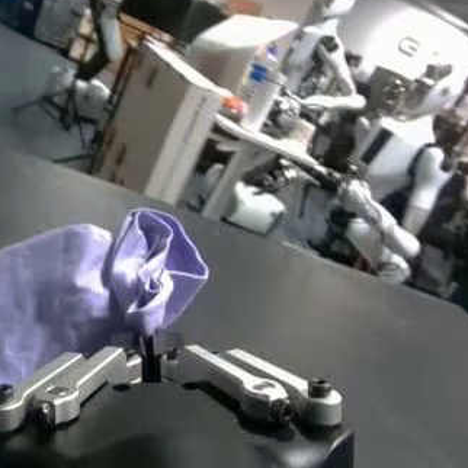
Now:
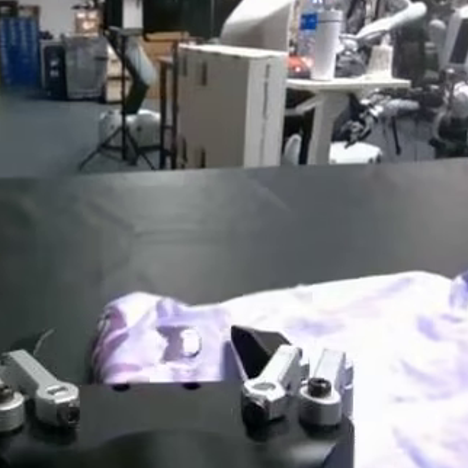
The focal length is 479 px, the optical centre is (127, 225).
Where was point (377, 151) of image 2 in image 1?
[281, 208]
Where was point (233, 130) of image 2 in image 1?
[154, 141]
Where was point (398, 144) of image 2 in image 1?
[303, 209]
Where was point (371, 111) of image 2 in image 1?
[285, 172]
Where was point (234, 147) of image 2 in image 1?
[150, 157]
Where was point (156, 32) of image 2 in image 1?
[129, 16]
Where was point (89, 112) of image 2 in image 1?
[46, 60]
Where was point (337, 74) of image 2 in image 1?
[262, 130]
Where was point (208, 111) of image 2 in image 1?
[142, 113]
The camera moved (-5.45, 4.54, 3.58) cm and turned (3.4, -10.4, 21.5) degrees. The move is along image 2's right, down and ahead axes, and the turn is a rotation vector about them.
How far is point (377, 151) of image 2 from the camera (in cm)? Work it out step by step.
Same point in image 1: (281, 208)
Lens distortion: small
With the camera's turn undone = (281, 208) rotated by (-3.4, 10.4, -21.5) degrees = (368, 159)
Shift in x = 368 - 377 = -9 px, too small to triangulate
Estimated depth ~ 284.7 cm
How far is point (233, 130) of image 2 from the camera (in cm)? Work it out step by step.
Same point in image 1: (154, 141)
Lens distortion: small
With the camera's turn undone = (154, 141) rotated by (-3.4, 10.4, -21.5) degrees = (212, 148)
Shift in x = 212 - 233 = -21 px
Pixels from centre = 212 - 127 = 85 px
Depth = (focal length * move right - pixels from centre * move ahead) / shift = (479 * (-5.45) - 85 * 3.58) / (-21) = (-2610.55 - 304.3) / (-21) = -2914.85 / (-21) = 138.8 cm
